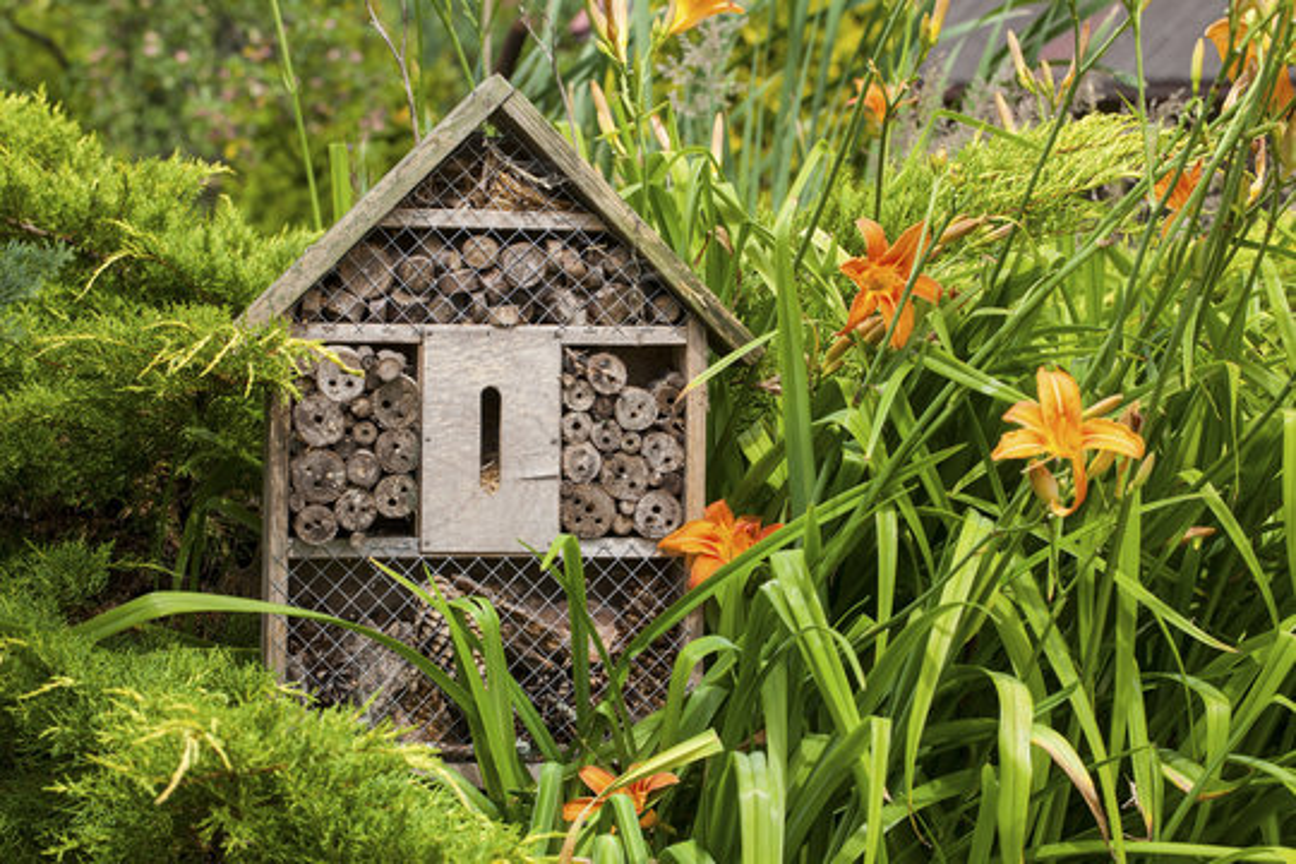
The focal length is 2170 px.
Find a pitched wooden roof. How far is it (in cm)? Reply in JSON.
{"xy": [534, 138], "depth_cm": 163.3}
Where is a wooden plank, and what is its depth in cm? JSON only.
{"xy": [694, 450], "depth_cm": 168.2}
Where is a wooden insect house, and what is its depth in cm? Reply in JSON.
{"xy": [483, 418], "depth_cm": 174.3}
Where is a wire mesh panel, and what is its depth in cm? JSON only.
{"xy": [430, 634], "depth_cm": 167.3}
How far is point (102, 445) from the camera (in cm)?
173.9
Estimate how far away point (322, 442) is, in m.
1.619
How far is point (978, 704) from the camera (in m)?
1.633
